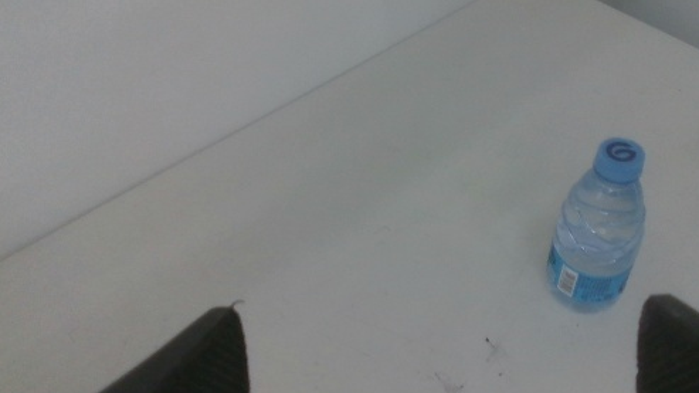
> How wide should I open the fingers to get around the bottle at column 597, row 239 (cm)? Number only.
5.8
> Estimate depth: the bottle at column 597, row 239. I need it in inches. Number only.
18.0
